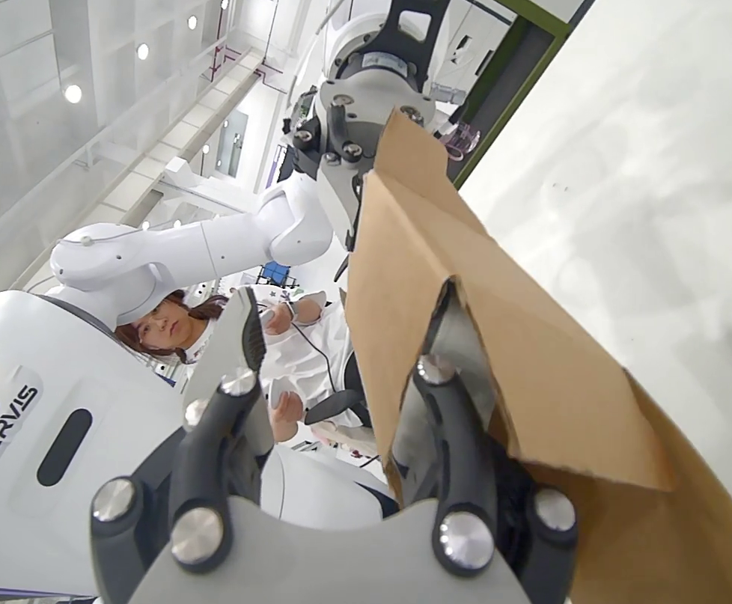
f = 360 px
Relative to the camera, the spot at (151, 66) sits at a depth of 4800 millimetres.
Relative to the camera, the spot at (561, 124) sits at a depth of 406 millimetres.
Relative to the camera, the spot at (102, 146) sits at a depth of 4580 millimetres.
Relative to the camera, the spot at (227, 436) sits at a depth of 74 millimetres.
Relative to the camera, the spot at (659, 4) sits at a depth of 306 millimetres.
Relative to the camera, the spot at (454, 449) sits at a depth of 72 millimetres.
